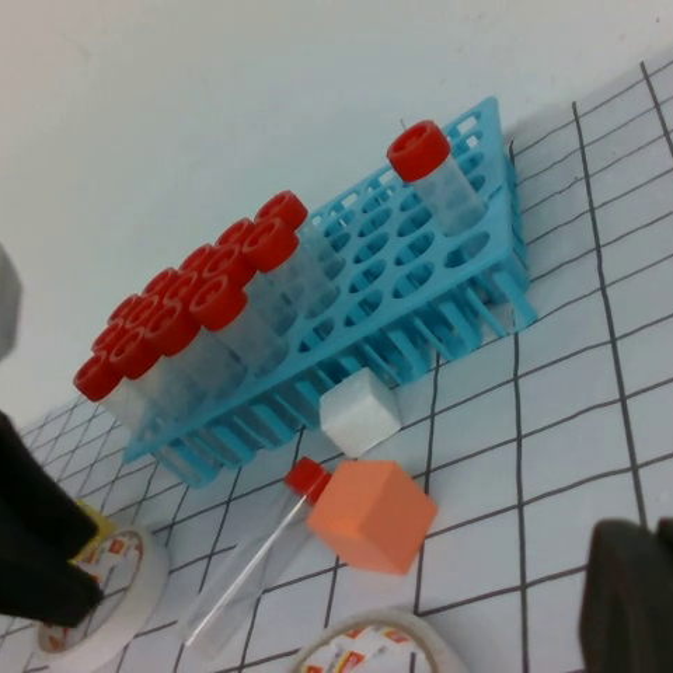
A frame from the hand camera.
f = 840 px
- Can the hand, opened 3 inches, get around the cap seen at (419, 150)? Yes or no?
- Yes
